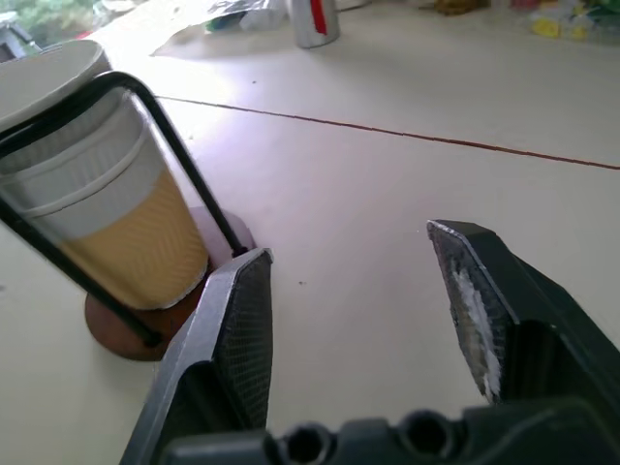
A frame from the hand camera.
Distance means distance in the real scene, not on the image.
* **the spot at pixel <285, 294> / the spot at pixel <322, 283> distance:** 1.9 centimeters.
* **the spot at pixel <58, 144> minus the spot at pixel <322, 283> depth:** -6.1 centimeters.
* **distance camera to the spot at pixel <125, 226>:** 16.6 centimeters.
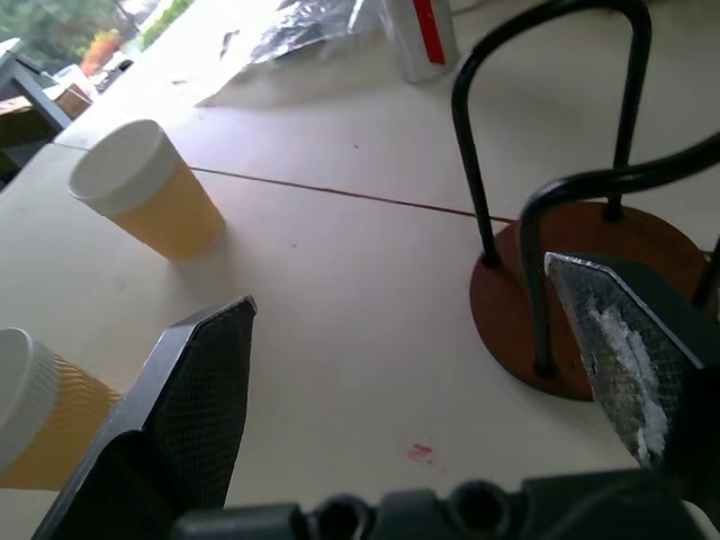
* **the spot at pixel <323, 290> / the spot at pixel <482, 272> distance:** 9.0 centimeters.
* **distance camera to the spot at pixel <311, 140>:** 35.7 centimeters.
